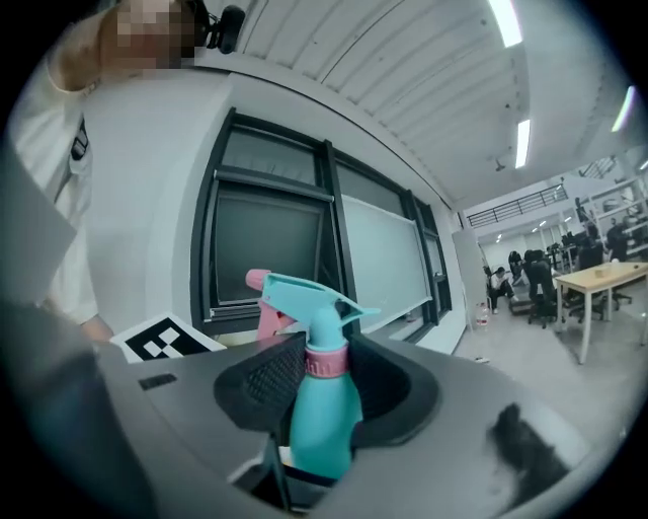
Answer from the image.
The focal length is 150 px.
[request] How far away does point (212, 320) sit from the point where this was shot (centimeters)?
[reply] About 59 centimeters.
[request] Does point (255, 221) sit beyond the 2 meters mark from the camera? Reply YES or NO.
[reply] NO
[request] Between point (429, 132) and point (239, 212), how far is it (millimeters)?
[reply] It's about 2450 millimeters.
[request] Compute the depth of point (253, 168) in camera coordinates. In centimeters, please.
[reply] Looks like 107 centimeters.
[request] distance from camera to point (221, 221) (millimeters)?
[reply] Looks like 848 millimeters.
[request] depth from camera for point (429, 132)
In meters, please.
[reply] Depth: 1.45 meters.
